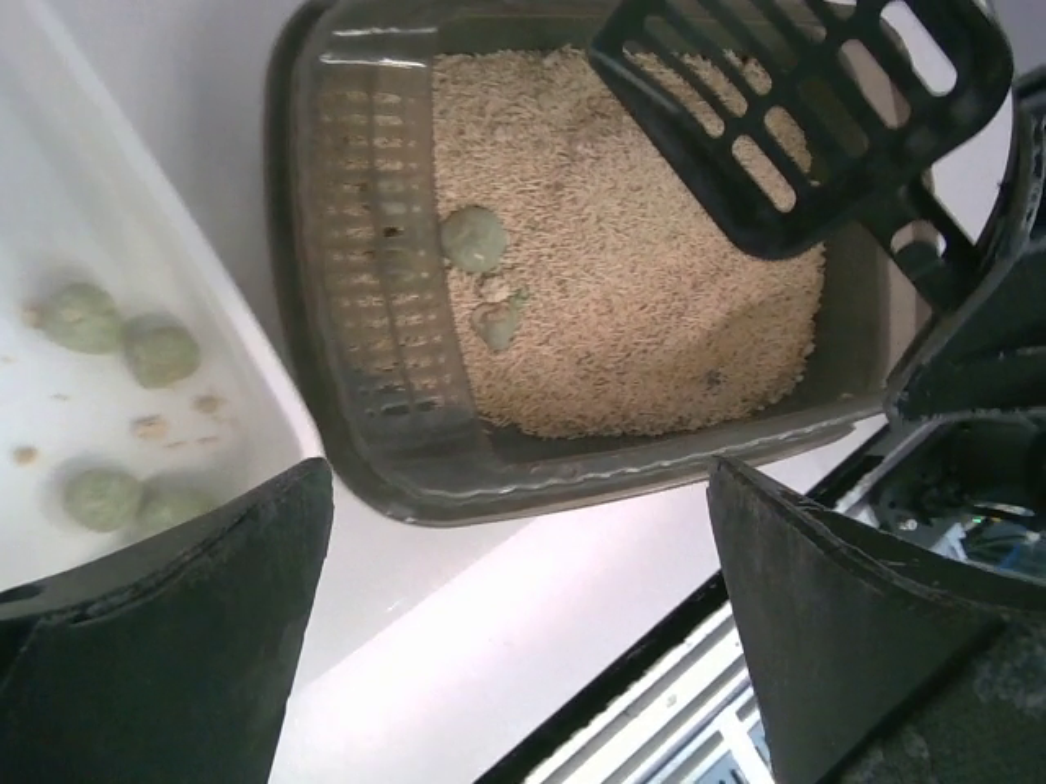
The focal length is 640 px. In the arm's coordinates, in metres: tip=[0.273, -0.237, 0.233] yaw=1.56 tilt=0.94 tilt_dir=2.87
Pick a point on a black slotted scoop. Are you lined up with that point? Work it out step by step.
Black slotted scoop: pixel (867, 180)
Going straight down, the gripper lands at: (414, 441)
Error right in the picture ≈ 0.134 m
Error up in the picture ≈ 0.091 m
Picture right, in the arm's axes = (cos(yaw), sin(yaw)) = (cos(1.56), sin(1.56)) = (0.011, 1.000)
Picture up, in the arm's axes = (-sin(yaw), cos(yaw)) = (-1.000, 0.011)
Move = error right × picture right + error up × picture up = 0.134 × (0.011, 1.000) + 0.091 × (-1.000, 0.011) = (-0.090, 0.135) m
New position = tip + move = (0.273, -0.237) + (-0.090, 0.135) = (0.183, -0.102) m
Length of the move = √((-0.090)² + 0.135²) = 0.162 m
Lined up (within 0.02 m)? 0.162 ≥ 0.02, so no
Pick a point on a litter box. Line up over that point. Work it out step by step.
Litter box: pixel (365, 302)
Going straight down, the gripper lands at: (414, 441)
Error right in the picture ≈ -0.021 m
Error up in the picture ≈ 0.061 m
Picture right, in the arm's axes = (cos(yaw), sin(yaw)) = (cos(1.56), sin(1.56)) = (0.011, 1.000)
Picture up, in the arm's axes = (-sin(yaw), cos(yaw)) = (-1.000, 0.011)
Move = error right × picture right + error up × picture up = -0.021 × (0.011, 1.000) + 0.061 × (-1.000, 0.011) = (-0.061, -0.020) m
New position = tip + move = (0.273, -0.237) + (-0.061, -0.020) = (0.212, -0.257) m
Length of the move = √((-0.061)² + (-0.020)²) = 0.064 m
Lined up already (within 0.02 m)? 0.064 ≥ 0.02, so no
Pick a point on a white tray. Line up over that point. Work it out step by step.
White tray: pixel (92, 211)
Going straight down, the gripper lands at: (414, 441)
Error right in the picture ≈ -0.143 m
Error up in the picture ≈ 0.108 m
Picture right, in the arm's axes = (cos(yaw), sin(yaw)) = (cos(1.56), sin(1.56)) = (0.011, 1.000)
Picture up, in the arm's axes = (-sin(yaw), cos(yaw)) = (-1.000, 0.011)
Move = error right × picture right + error up × picture up = -0.143 × (0.011, 1.000) + 0.108 × (-1.000, 0.011) = (-0.110, -0.142) m
New position = tip + move = (0.273, -0.237) + (-0.110, -0.142) = (0.163, -0.379) m
Length of the move = √((-0.110)² + (-0.142)²) = 0.180 m
Lined up already (within 0.02 m)? 0.180 ≥ 0.02, so no
